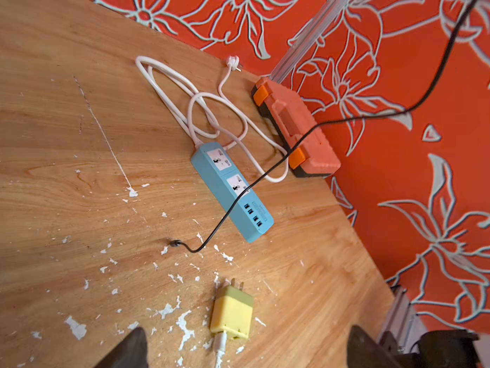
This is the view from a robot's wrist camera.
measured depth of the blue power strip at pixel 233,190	14 in.
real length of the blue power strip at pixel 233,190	6 in.
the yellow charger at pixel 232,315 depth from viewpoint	10 in.
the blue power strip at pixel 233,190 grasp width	2 in.
